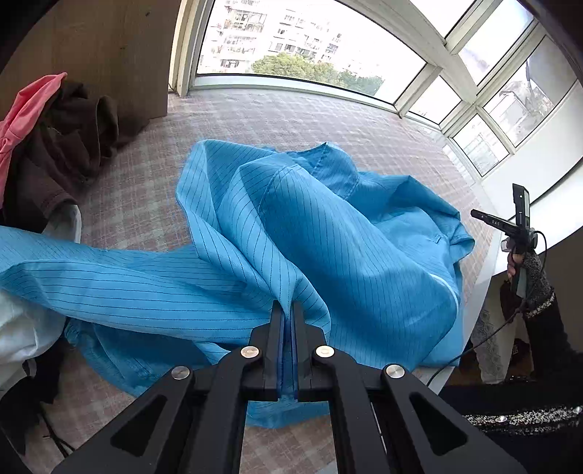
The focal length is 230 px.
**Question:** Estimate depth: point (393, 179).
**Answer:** The depth is 298 millimetres.

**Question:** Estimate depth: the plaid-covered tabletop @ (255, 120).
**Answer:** The depth is 383 millimetres.

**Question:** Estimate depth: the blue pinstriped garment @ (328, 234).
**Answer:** The depth is 138 millimetres.

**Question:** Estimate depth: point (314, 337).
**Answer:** The depth is 83 millimetres.

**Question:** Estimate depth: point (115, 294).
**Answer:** The depth is 92 millimetres.

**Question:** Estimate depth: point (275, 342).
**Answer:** The depth is 77 millimetres.

